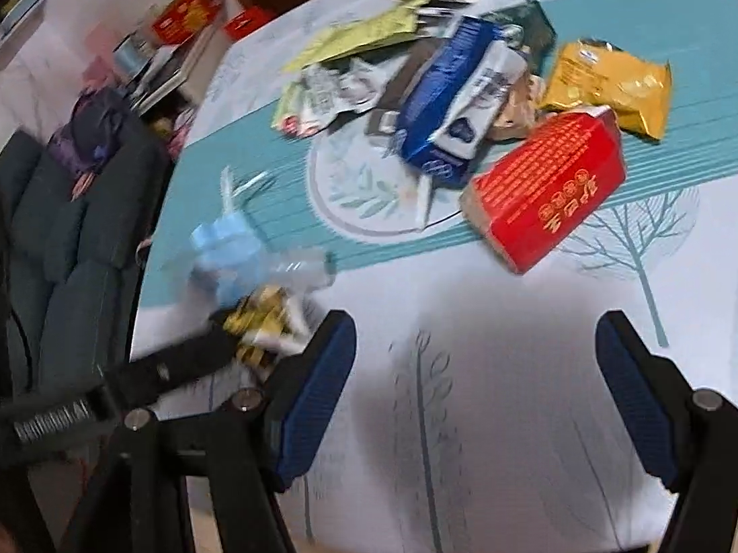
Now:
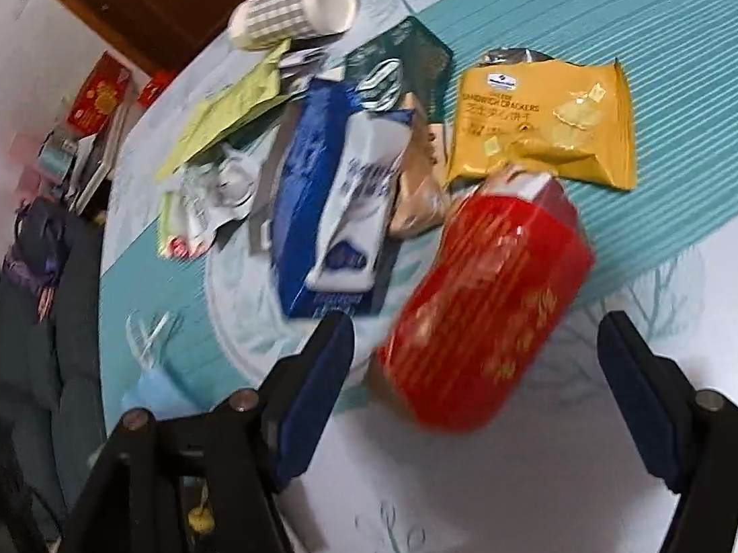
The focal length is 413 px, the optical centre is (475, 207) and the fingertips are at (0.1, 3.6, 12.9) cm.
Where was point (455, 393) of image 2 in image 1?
[519, 221]
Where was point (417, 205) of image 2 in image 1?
[516, 113]
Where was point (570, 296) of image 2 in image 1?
[605, 195]
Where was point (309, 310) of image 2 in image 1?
[423, 160]
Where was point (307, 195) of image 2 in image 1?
[446, 85]
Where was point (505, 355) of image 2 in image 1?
[557, 210]
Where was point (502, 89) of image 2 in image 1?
[587, 61]
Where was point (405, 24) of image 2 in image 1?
[530, 5]
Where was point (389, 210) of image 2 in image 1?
[498, 111]
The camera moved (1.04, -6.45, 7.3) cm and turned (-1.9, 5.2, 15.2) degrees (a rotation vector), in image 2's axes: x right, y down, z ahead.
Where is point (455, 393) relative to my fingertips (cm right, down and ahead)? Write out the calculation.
In image 1: (519, 221)
Lens distortion: small
Without the rotation = (519, 221) rotated by (1.9, -5.2, -15.2) degrees = (482, 200)
Shift in y = 200 - 393 = -193 px
Pixels from centre = 200 - 207 = -7 px
Depth = (focal length * move down - pixels from centre * move ahead) / shift = (413 * (-6.45) - (-7) * 7.3) / (-193) = (-2663.85 - (-51.1)) / (-193) = -2612.75 / (-193) = 13.5 cm
Right of the camera ~ -0.7 cm
Down from the camera ~ 6.5 cm
Offset = (right, down, depth) - fingertips = (-0.7, 6.5, 13.5) - (0.1, 3.6, 12.9) = (-0.8, 2.9, 0.6) cm
Between the fingers? no
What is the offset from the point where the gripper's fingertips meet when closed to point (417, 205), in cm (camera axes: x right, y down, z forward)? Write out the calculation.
In image 1: (516, 113)
Lens distortion: small
Without the rotation = (516, 113) rotated by (1.9, -5.2, -15.2) degrees = (451, 96)
Shift in y = 96 - 205 = -109 px
Pixels from centre = 96 - 207 = -111 px
Depth = (focal length * move down - pixels from centre * move ahead) / shift = (413 * (-6.45) - (-111) * 7.3) / (-109) = (-2663.85 - (-810.3)) / (-109) = -1853.55 / (-109) = 17.0 cm
Right of the camera = (x - centre x) * depth / focal length = (417 - 475) * 17.0 / 413 = -2.4 cm
Down from the camera = (y - centre y) * depth / focal length = (205 - 207) * 17.0 / 413 = -0.1 cm
Offset = (right, down, depth) - fingertips = (-2.4, -0.1, 17.0) - (0.1, 3.6, 12.9) = (-2.5, -3.7, 4.1) cm
Between the fingers? no
